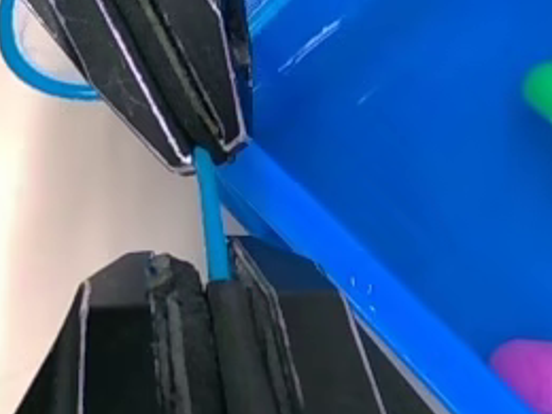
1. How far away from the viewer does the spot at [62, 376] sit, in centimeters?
6.7 cm, roughly.
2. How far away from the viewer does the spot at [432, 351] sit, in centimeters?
15.6 cm, roughly.
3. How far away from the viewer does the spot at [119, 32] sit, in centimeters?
10.3 cm, roughly.
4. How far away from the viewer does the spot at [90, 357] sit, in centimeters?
6.7 cm, roughly.
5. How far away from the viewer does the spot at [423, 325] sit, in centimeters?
15.7 cm, roughly.
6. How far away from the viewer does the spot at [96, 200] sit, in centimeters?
30.6 cm, roughly.
